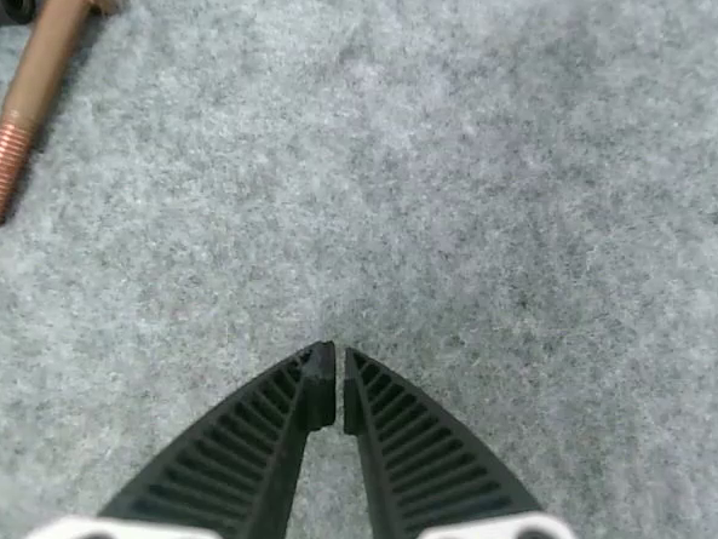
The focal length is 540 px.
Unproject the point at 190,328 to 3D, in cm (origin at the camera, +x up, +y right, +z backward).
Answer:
(-1.5, -4.4, -14.3)

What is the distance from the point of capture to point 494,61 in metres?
0.151

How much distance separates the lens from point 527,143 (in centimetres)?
14.8

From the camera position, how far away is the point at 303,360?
124 millimetres

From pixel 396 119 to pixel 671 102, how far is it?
0.250 ft

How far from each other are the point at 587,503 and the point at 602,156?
91mm

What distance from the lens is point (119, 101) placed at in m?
0.151

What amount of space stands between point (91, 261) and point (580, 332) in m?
0.129

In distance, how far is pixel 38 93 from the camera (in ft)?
0.472

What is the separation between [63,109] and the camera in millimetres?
151

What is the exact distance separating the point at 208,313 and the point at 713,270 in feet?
0.439

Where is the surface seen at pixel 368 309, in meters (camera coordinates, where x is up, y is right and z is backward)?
(-0.011, 0.003, -0.143)

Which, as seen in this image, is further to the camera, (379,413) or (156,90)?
(156,90)

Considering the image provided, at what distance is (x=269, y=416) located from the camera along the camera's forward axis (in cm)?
10.8

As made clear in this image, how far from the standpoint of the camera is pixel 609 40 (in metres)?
0.152

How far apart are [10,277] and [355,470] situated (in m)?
0.102

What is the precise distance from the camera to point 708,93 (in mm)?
149

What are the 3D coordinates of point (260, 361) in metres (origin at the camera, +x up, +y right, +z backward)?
(-0.024, -0.025, -0.142)

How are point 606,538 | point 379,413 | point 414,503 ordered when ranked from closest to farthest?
point 414,503
point 379,413
point 606,538

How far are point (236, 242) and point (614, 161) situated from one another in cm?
10.4

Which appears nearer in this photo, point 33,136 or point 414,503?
point 414,503

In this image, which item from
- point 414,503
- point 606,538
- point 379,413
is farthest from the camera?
point 606,538
